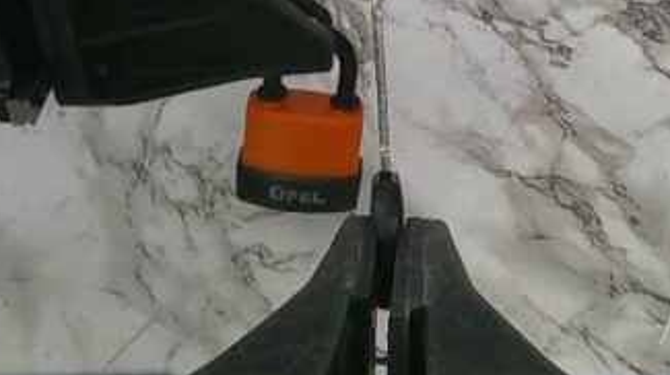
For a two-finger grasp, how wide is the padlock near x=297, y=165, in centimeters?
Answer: 4.3 centimeters.
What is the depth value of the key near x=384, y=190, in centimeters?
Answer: 14.6 centimeters.
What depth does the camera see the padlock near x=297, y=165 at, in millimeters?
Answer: 290 millimeters.
